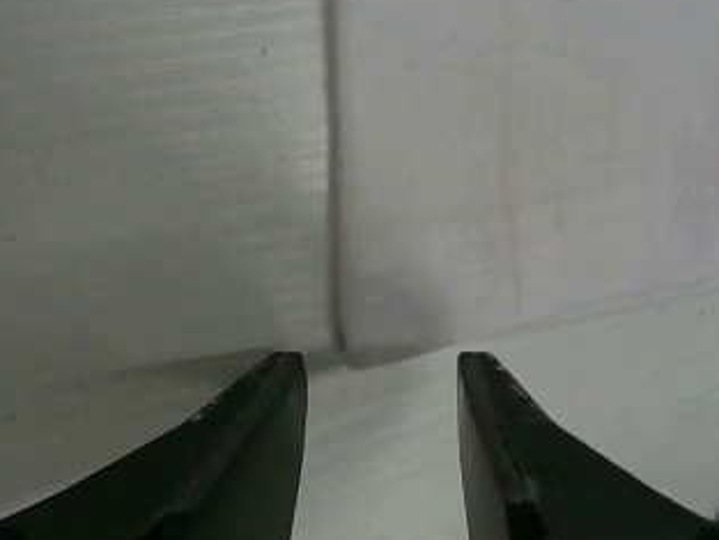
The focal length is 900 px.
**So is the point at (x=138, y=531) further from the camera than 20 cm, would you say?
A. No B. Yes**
A. No

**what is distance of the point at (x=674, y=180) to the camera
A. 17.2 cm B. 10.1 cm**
A. 17.2 cm

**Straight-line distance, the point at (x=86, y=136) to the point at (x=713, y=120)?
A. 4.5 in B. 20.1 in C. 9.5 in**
A. 4.5 in

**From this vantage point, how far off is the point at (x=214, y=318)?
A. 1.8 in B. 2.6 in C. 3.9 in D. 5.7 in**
D. 5.7 in

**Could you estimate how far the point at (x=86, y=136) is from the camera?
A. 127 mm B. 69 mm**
A. 127 mm

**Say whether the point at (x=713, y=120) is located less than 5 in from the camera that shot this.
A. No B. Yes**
A. No

